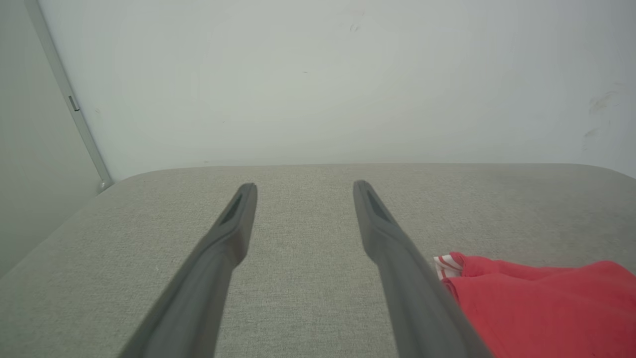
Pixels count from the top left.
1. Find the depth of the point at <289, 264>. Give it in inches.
10.4 inches
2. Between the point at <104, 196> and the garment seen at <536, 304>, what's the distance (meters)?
0.594 meters
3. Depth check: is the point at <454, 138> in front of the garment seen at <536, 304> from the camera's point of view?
nope
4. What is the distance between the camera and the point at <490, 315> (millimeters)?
192 millimeters
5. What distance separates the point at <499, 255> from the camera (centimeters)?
27.5 centimeters
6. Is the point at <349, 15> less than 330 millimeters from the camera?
nope
